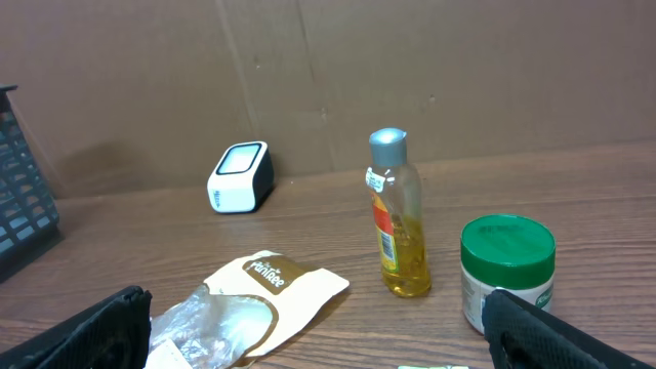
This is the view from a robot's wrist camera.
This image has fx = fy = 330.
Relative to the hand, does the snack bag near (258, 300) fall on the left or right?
left

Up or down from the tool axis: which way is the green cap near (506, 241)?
down

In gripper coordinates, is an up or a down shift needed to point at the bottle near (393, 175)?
down

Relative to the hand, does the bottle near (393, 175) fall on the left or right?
right

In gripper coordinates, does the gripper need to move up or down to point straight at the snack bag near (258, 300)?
down

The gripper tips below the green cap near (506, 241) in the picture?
yes

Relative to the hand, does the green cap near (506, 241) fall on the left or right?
right

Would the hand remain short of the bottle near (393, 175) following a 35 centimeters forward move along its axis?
no

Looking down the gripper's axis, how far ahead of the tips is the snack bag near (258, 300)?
18.9 centimeters

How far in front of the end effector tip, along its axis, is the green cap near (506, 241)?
14.1 centimeters

